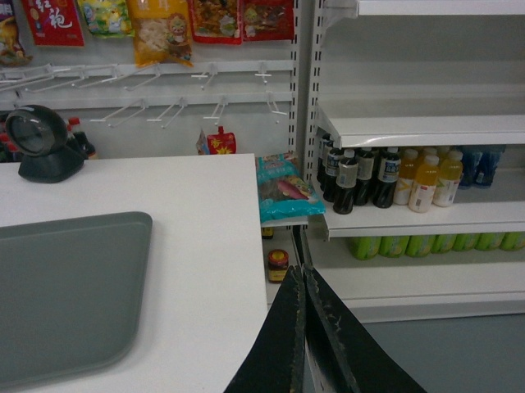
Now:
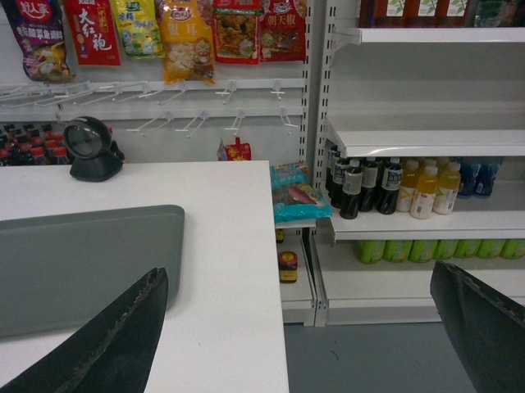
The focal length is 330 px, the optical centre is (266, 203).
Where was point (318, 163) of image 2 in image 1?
[309, 153]
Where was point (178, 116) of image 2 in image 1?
[154, 104]
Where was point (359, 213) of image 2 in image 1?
[354, 207]
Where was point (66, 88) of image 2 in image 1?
[23, 73]
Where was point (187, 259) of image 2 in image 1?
[153, 282]
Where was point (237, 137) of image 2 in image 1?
[220, 126]
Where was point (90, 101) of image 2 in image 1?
[50, 87]
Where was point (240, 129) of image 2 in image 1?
[223, 118]
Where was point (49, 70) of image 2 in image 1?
[1, 51]
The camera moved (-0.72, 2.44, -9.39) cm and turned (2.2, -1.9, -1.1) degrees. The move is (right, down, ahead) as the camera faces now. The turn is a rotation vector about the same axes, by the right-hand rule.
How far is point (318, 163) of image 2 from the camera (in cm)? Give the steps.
Same point in image 1: (309, 153)
Lens distortion: small
Without the rotation = (309, 153) rotated by (-2.2, 1.9, 1.1) degrees = (321, 167)
Parallax in y = 167 - 163 = 4 px, too small to triangulate
Estimated depth ~ 128.0 cm
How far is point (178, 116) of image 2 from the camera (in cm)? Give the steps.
Same point in image 1: (154, 104)
Lens distortion: small
Without the rotation = (154, 104) rotated by (-2.2, 1.9, 1.1) degrees = (169, 117)
Parallax in x = 169 - 178 = -9 px, too small to triangulate
Estimated depth ~ 116.9 cm
